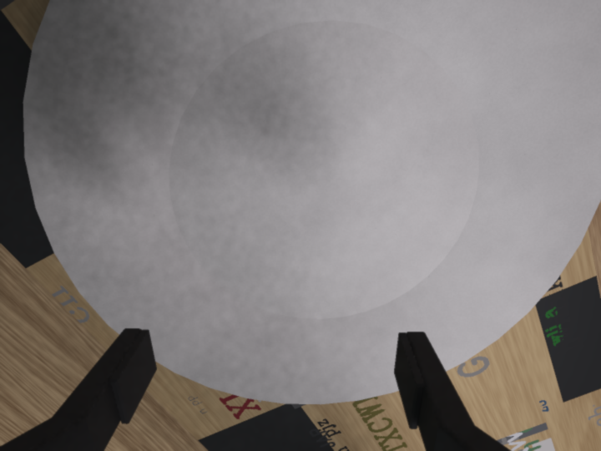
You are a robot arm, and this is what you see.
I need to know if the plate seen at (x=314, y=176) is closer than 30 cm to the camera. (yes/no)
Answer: Yes.
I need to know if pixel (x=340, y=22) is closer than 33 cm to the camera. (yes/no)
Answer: Yes.
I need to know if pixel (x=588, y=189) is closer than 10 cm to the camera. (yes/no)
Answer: No.
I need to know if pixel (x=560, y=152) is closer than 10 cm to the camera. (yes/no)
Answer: No.
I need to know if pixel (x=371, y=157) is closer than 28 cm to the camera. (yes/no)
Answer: Yes.
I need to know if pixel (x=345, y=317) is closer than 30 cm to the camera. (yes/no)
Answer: Yes.
